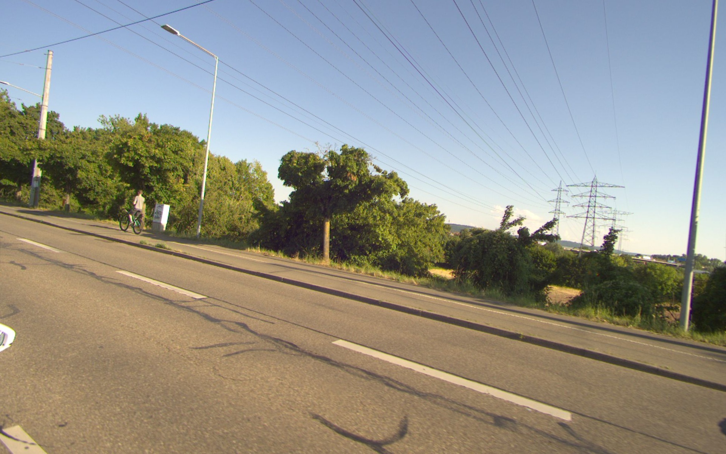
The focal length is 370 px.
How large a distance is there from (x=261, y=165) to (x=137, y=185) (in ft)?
122

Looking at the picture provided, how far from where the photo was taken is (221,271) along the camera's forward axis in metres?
10.5

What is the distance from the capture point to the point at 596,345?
22.3 ft

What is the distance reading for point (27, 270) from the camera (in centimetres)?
718

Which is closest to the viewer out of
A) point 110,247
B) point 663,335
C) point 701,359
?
point 701,359

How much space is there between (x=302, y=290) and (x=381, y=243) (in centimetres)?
770

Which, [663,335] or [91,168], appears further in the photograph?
[91,168]

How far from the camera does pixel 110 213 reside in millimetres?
27946

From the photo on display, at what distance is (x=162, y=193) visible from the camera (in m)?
20.8

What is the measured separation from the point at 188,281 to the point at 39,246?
5788 millimetres

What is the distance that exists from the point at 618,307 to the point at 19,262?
51.3 ft

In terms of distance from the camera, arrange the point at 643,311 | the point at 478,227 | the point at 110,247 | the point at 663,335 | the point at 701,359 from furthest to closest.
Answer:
the point at 478,227 → the point at 110,247 → the point at 643,311 → the point at 663,335 → the point at 701,359

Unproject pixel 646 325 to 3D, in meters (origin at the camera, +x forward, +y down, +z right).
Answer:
(8.80, 2.00, 6.64)

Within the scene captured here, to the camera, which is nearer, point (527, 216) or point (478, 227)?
point (527, 216)

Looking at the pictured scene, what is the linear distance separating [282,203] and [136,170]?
28.8 ft

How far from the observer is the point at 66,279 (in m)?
6.87

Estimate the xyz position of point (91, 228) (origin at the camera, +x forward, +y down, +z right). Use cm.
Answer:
(1760, -40, -1288)

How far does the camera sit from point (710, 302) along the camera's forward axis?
13.9 meters

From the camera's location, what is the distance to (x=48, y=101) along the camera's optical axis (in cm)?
2834

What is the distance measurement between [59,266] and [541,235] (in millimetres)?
14330

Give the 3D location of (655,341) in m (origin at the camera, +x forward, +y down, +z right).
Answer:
(7.64, 2.06, 5.96)

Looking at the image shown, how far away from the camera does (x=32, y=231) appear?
14333 millimetres

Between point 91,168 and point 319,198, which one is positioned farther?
point 91,168
